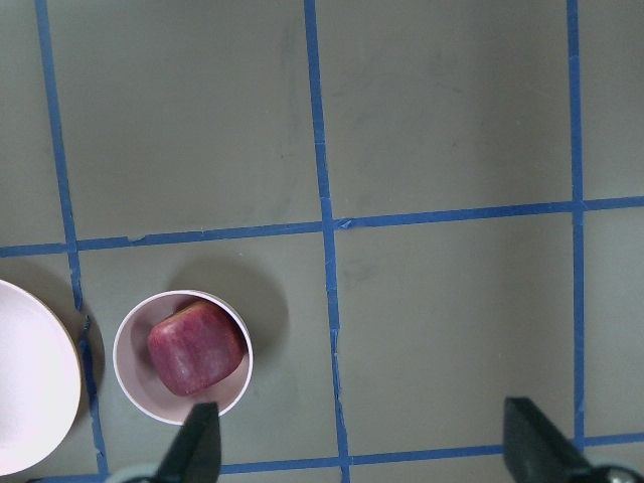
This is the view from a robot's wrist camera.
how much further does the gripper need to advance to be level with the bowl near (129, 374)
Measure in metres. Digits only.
0.24
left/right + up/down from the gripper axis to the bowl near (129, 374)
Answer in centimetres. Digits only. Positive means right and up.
-18, -8
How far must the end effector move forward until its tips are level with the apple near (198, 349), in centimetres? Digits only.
22
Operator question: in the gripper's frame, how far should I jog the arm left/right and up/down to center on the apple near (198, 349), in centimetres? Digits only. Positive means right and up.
-12, -5
